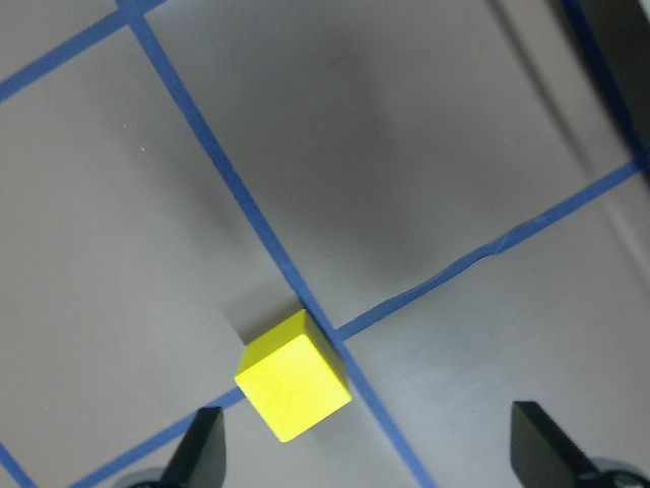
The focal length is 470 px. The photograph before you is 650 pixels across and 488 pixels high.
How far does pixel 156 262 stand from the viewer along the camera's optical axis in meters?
0.305

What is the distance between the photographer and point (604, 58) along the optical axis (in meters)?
0.293

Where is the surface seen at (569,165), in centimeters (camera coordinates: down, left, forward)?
(-5.0, -15.5, 30.3)

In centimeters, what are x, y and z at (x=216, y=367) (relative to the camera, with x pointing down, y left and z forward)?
(8.4, 7.6, 31.9)

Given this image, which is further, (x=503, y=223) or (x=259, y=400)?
(x=503, y=223)

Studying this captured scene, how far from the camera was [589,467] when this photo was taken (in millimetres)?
110

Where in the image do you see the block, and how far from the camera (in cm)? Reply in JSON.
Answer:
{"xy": [295, 375], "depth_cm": 28.3}

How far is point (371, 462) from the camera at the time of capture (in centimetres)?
33.4

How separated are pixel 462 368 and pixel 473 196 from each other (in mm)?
118

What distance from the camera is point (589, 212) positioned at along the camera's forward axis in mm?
308

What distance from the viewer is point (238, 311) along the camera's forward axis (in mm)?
313

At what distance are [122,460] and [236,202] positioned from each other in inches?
7.88

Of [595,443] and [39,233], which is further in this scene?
[595,443]

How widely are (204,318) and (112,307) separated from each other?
0.199ft

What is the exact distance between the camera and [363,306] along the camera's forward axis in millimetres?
315

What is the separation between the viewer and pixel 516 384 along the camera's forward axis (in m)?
0.327

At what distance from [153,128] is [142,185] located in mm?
36

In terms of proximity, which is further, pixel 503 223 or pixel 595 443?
pixel 595 443
